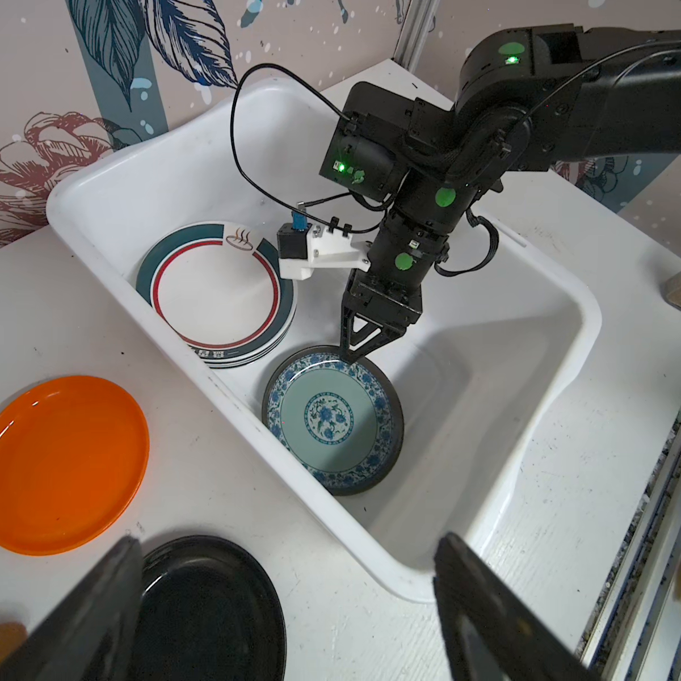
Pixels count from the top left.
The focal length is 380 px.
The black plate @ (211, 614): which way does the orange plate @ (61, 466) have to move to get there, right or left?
Right
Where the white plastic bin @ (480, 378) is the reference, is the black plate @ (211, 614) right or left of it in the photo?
Left
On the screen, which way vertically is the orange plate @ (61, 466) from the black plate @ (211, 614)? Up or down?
Up
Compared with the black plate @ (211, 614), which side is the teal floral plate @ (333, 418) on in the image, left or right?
Right
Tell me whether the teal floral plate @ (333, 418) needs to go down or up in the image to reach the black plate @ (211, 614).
Down
